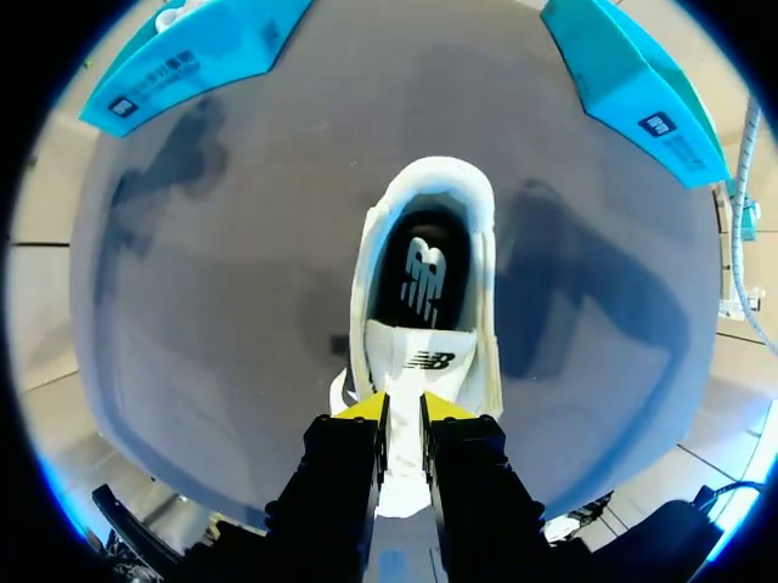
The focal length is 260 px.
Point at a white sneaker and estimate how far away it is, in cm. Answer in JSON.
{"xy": [422, 288], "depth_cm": 17.5}
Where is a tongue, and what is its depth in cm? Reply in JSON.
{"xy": [411, 361], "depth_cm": 11.5}
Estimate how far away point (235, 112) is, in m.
0.18
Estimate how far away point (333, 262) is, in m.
0.21
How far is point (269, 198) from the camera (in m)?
0.20
